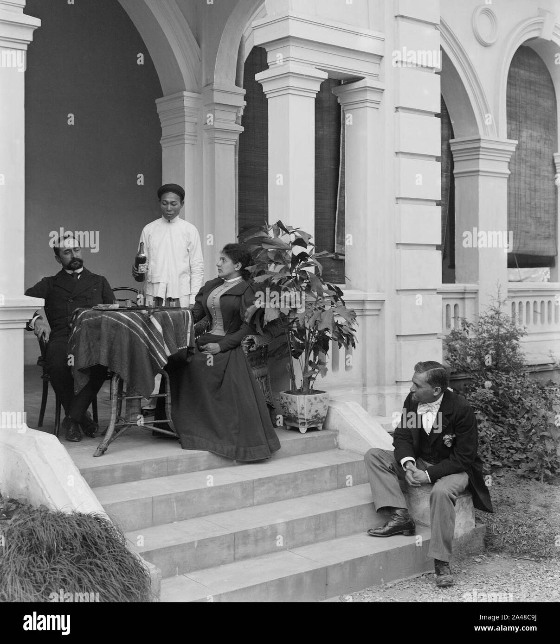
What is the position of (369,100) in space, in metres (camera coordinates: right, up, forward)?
(0.88, 2.19, 7.78)

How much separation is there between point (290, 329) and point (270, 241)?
78cm

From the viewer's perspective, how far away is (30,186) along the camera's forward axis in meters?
11.3

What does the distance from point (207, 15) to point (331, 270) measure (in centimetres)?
351

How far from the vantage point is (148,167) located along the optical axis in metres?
12.4

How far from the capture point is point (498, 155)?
11.1 m

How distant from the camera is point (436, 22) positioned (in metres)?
8.22

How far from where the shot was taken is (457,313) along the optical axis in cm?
1059

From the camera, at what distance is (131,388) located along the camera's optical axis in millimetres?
5883

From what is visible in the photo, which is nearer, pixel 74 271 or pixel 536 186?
pixel 74 271

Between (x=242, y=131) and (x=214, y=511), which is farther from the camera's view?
(x=242, y=131)

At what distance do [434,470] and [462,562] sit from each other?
2.85ft

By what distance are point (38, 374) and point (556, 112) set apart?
8.82m

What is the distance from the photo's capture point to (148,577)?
14.3 feet

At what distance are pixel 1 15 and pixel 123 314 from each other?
2.25m

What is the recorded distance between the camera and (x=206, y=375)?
20.2ft

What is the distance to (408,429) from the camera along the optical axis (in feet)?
18.4

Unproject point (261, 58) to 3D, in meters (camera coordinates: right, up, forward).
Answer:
(-0.24, 3.45, 10.31)

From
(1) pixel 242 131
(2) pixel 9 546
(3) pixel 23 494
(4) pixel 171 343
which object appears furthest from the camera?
(1) pixel 242 131

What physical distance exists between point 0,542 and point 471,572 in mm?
3215

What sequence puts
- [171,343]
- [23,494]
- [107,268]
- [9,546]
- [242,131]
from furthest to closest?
[107,268], [242,131], [171,343], [23,494], [9,546]

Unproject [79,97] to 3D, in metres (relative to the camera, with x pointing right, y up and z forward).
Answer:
(-2.94, 3.30, 11.59)

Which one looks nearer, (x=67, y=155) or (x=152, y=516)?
(x=152, y=516)
